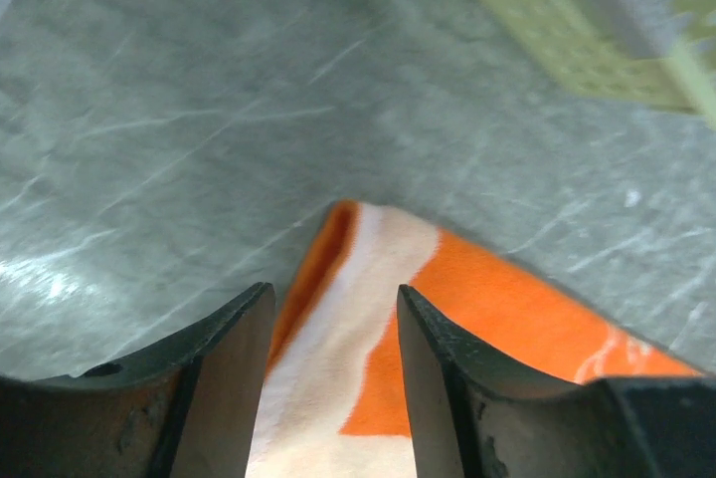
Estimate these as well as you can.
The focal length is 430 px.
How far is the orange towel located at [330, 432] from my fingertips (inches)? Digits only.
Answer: 4.8
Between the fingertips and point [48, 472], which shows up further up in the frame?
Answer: the fingertips
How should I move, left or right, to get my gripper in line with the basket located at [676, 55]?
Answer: right
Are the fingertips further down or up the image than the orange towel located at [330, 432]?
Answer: up
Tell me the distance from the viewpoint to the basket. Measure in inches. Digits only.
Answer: 5.7
